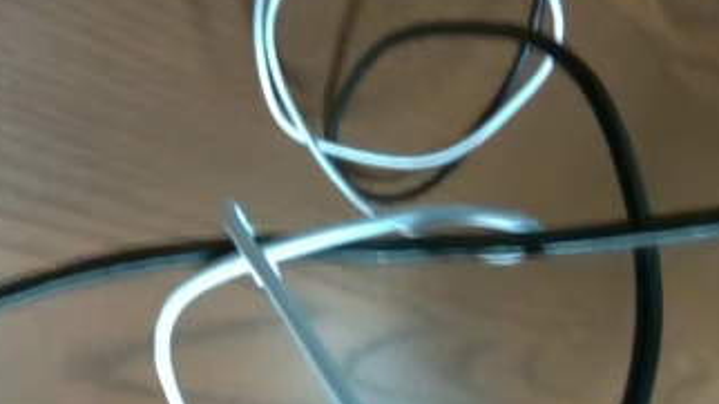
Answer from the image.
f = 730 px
Prompt: Estimate the distance between the camera and point x=528, y=123. (Unit: centimeters)
Response: roughly 34.5 centimetres

Prompt: which one closer to camera, point x=318, y=14 or point x=615, y=97?
Response: point x=318, y=14

Prompt: Work out whether point x=581, y=313 or point x=365, y=34 is the more distant one.
Response: point x=581, y=313

Prompt: is the camera less than 40 centimetres away from point x=414, y=10
Response: yep

Prompt: Let me know the depth of point x=94, y=18. (Unit: centimeters)
Response: roughly 20.5 centimetres

Prompt: Please give distance of point x=615, y=97 from point x=365, y=34. (Unit: centimeters)
Response: roughly 16.6 centimetres

Prompt: Now find how far point x=414, y=10 is from point x=581, y=313. (Unit: centimeters)
Response: roughly 30.5 centimetres

Prompt: How much is the distance from point x=318, y=14 to point x=94, y=18 (centimeters)?
Response: roughly 7.4 centimetres

